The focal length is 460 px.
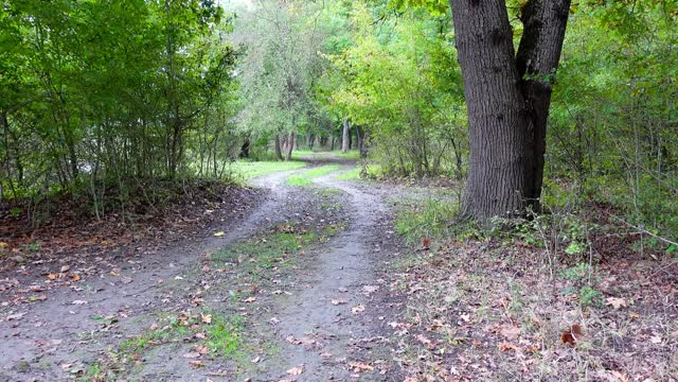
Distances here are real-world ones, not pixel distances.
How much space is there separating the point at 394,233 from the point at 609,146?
389cm

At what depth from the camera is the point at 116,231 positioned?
944 cm

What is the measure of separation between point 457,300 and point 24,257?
277 inches

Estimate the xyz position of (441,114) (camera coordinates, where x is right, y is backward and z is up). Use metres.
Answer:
(3.17, -14.34, 2.38)

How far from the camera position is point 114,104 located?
382 inches

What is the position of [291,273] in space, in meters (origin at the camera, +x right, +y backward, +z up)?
(-0.69, -6.78, -1.20)

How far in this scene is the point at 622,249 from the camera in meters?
6.11

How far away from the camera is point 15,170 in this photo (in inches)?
392

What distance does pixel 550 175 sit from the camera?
951 centimetres

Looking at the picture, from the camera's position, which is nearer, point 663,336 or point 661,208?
point 663,336

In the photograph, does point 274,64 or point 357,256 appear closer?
point 357,256

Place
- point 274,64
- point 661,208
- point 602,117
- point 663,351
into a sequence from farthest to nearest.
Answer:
point 274,64, point 602,117, point 661,208, point 663,351

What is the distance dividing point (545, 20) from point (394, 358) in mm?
5447

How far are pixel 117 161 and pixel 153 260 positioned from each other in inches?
151

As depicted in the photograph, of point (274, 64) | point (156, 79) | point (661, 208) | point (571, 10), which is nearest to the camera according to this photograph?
point (661, 208)

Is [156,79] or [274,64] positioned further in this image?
[274,64]

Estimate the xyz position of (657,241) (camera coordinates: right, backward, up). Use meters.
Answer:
(3.95, -5.74, -0.63)

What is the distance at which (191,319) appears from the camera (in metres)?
5.16

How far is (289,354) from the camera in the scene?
438 centimetres

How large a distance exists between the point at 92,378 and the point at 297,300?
237cm

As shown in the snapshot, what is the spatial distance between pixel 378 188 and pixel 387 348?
40.7 feet

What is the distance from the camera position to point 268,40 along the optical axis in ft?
94.0

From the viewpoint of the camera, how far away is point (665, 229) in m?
5.62
